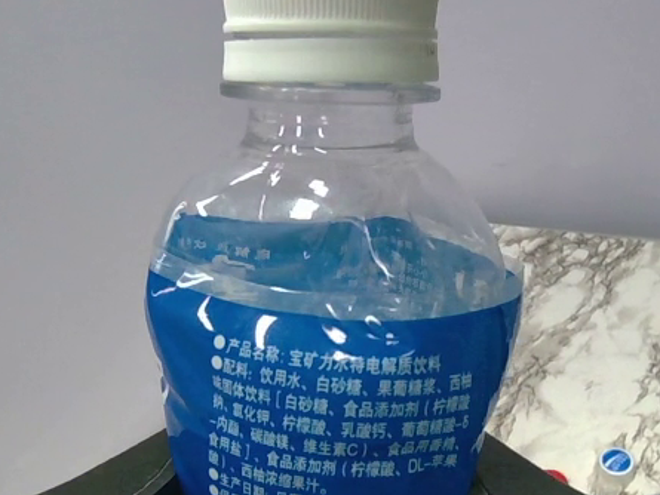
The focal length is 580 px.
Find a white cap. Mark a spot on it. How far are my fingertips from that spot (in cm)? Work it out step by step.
Where the fingertips would meet: at (330, 396), depth: about 14.9 cm
White cap: at (307, 20), depth: about 7.6 cm
Forward = object depth - fingertip depth = 7.6 - 14.9 = -7.3 cm
Right of the fingertips: about 0.0 cm
Down from the fingertips: about -5.8 cm
Total distance = sqrt(forward^2 + right^2 + down^2) = sqrt((-7.3)^2 + 0.0^2 + (-5.8)^2) = 9.3 cm
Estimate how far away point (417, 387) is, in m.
0.075
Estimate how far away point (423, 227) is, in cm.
8.3
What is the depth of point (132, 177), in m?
0.663
